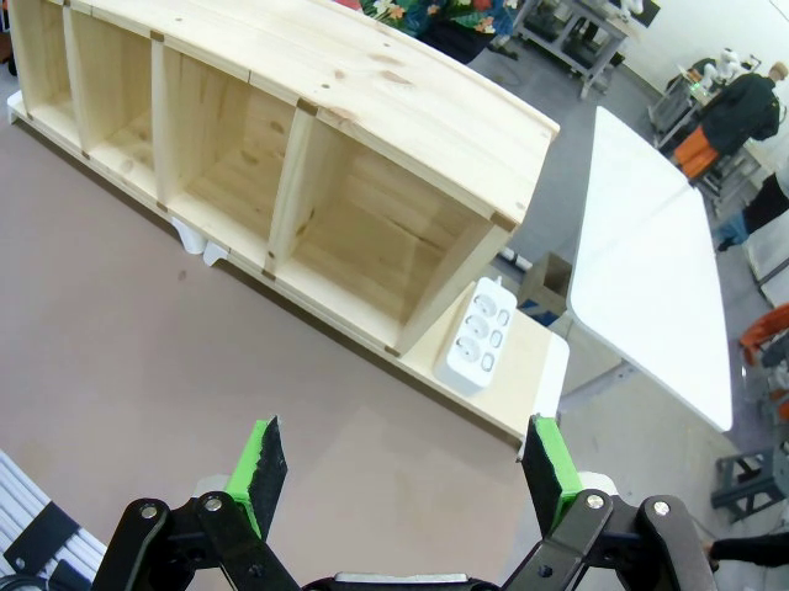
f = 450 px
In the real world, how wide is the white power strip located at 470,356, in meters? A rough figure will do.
0.08
